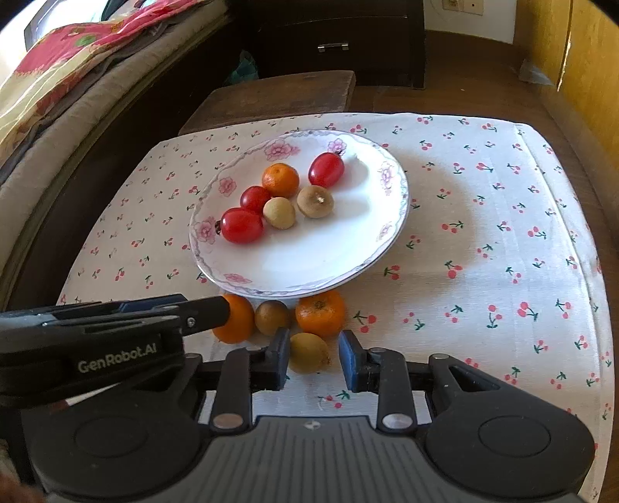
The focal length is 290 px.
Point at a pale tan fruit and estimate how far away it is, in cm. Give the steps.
Position in the image: (278, 212)
Endpoints: (279, 197), (279, 228)
Size in the image = 228 - 197 = 31 px
Actual size: about 2.6 cm
Depth = focal length * actual size / size in the image = 290 * 2.6 / 31 = 24.3 cm
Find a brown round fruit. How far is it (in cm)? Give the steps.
Position in the image: (314, 201)
Endpoints: (296, 201), (333, 201)
Size in the image = 333 - 296 = 37 px
Actual size: about 2.9 cm
Depth = focal length * actual size / size in the image = 290 * 2.9 / 37 = 22.7 cm
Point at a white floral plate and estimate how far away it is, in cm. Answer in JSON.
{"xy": [312, 257], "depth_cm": 22.2}
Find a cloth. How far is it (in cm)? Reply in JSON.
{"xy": [491, 276], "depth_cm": 18.6}
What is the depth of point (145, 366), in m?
0.092
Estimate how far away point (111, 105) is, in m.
0.345
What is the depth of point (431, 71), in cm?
80.0
